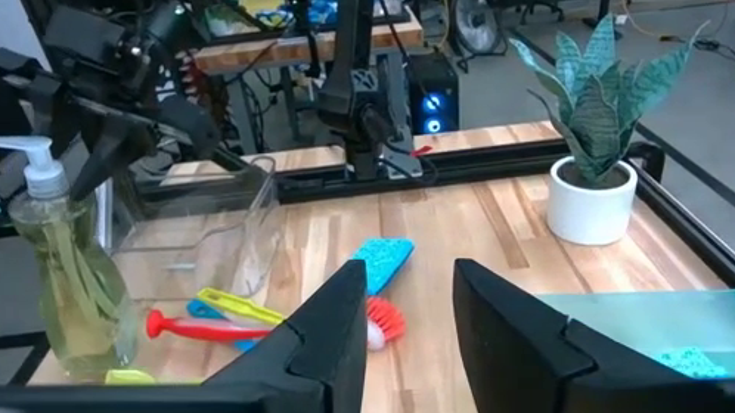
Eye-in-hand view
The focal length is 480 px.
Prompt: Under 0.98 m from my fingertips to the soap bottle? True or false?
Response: true

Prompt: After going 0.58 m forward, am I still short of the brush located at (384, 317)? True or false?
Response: false

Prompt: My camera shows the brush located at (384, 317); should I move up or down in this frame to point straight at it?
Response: down

